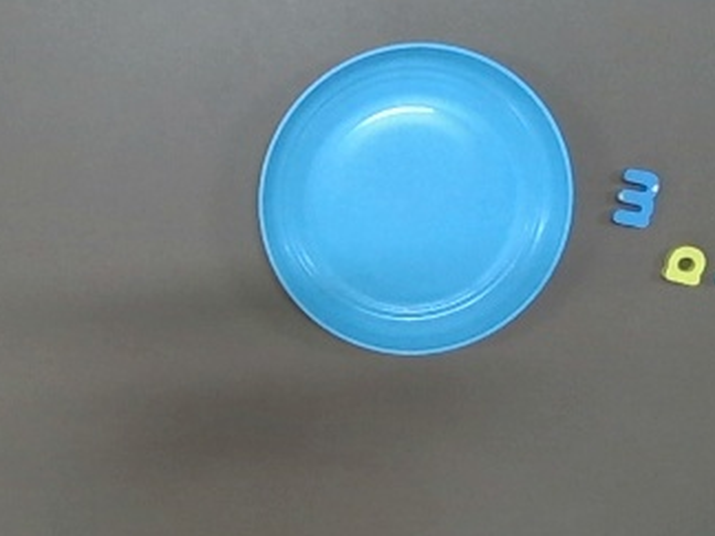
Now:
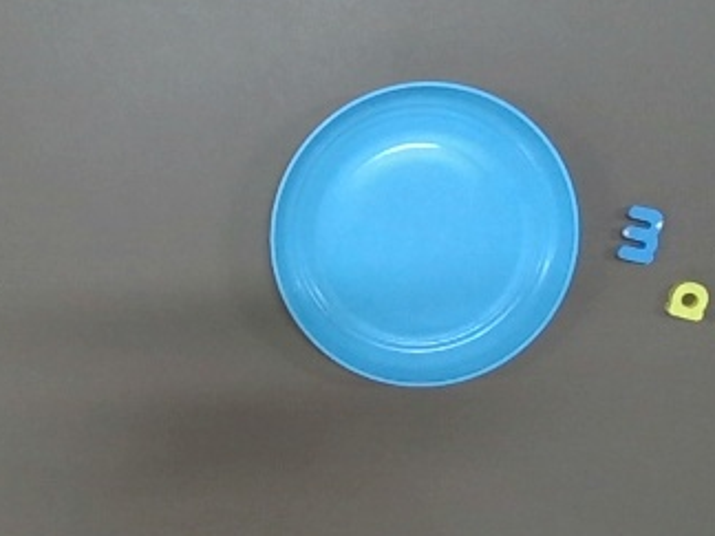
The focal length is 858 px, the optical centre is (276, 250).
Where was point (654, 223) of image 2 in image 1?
[650, 187]
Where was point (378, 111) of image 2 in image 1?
[367, 74]
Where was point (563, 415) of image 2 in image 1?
[559, 383]
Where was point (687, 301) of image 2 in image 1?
[684, 265]
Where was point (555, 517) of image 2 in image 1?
[551, 486]
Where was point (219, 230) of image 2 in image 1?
[207, 198]
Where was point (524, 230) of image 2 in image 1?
[517, 195]
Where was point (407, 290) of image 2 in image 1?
[399, 257]
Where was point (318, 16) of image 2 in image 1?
out of view
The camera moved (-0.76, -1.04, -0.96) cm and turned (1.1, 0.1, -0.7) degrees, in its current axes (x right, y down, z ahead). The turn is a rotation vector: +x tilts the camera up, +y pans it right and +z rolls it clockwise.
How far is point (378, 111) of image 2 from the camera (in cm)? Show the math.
Match in image 1: (367, 74)
Lens distortion: small
Corrected for the turn = (367, 74) rotated by (-1.1, -0.1, 0.7) degrees = (367, 92)
Parallax in y = 92 − 111 = -19 px
Pixels from centre = 92 − 250 = -158 px
Depth = (focal length × move down − pixels from centre × move ahead) / parallax = (858 × (-1.04) − (-158) × (-0.96)) / (-19) = (-892.32 − 151.68) / (-19) = -1044 / (-19) = 54.9 cm
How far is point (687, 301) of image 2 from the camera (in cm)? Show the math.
Match in image 1: (684, 265)
Lens distortion: small
Corrected for the turn = (684, 265) rotated by (-1.1, -0.1, 0.7) degrees = (682, 286)
Parallax in y = 286 − 301 = -15 px
Pixels from centre = 286 − 250 = 36 px
Depth = (focal length × move down − pixels from centre × move ahead) / parallax = (858 × (-1.04) − 36 × (-0.96)) / (-15) = (-892.32 − (-34.56)) / (-15) = -857.76 / (-15) = 57.2 cm
